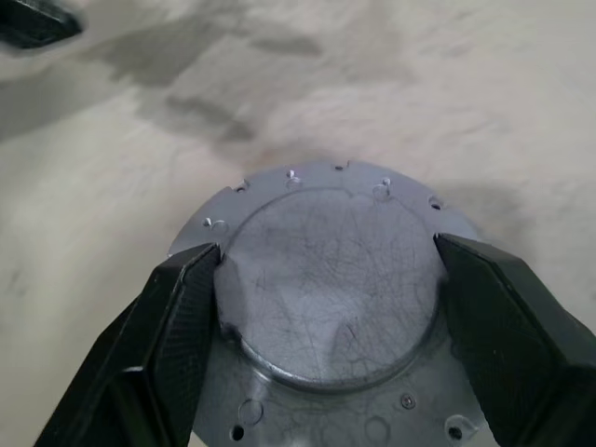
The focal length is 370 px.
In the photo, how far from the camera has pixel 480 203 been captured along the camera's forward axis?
0.14 meters

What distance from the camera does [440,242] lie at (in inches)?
3.90

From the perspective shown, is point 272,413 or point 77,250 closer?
point 272,413

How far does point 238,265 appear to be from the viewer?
0.10 meters

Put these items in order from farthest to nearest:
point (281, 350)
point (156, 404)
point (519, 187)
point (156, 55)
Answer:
point (156, 55) > point (519, 187) > point (281, 350) > point (156, 404)

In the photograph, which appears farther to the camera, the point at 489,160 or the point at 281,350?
the point at 489,160

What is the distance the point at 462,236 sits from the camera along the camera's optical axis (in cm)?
10.5

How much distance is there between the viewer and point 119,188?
177 mm

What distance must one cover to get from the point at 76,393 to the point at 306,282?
0.180 ft

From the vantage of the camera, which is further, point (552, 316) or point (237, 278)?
point (237, 278)

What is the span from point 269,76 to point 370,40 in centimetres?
6.2

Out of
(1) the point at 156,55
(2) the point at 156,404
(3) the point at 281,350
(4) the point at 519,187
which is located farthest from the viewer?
(1) the point at 156,55

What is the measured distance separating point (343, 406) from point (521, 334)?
1.56 inches

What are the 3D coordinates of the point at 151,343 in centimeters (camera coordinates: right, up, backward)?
(-2.3, -2.0, -6.1)

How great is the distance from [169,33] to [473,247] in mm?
240

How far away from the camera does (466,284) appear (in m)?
0.08

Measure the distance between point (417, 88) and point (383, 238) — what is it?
0.12 metres

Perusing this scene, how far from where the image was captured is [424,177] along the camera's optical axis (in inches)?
6.11

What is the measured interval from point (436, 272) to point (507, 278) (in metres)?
0.03

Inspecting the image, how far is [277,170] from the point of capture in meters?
0.12

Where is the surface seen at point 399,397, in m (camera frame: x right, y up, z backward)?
(0.023, -0.038, -0.081)

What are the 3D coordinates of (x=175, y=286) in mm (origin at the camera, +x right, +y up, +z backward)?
(-23, -12, -73)

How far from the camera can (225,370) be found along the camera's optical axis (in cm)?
8.7
